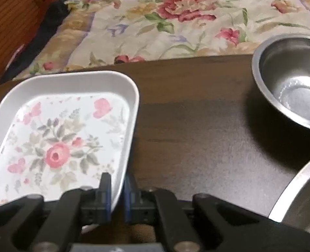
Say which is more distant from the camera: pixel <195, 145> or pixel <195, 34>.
pixel <195, 34>

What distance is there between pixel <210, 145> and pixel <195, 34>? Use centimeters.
68.1

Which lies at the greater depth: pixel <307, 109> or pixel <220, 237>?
pixel <307, 109>

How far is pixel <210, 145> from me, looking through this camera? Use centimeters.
21.4

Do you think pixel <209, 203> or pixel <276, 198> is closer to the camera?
pixel <209, 203>

